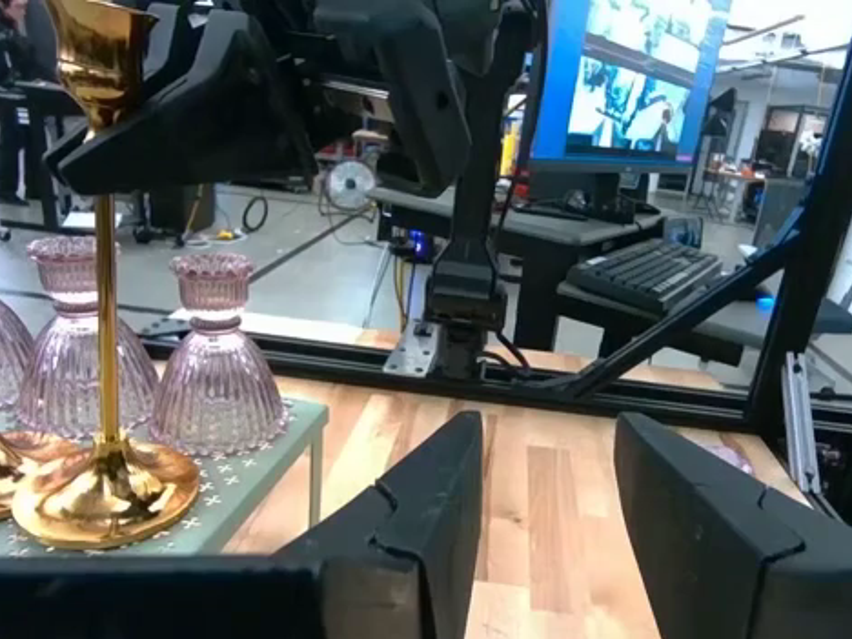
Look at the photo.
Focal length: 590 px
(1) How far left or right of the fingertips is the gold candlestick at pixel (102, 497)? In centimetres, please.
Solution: left by 17.2
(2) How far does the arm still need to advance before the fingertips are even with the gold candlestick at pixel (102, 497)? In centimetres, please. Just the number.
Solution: 10.4
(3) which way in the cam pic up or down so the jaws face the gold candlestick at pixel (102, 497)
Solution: down
